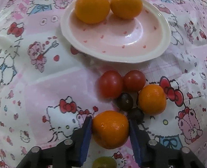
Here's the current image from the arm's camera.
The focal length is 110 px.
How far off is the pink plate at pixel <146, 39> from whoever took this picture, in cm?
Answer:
18.5 centimetres.
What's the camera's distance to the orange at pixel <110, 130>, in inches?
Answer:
Roughly 3.9 inches from the viewpoint.
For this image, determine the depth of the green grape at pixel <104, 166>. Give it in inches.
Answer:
Estimated at 4.1 inches.
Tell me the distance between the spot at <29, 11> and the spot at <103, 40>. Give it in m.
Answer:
Approximately 0.184 metres.
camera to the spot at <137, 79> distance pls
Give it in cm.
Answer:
It's 14.3 centimetres away.
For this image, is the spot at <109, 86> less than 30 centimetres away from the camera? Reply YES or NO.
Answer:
YES
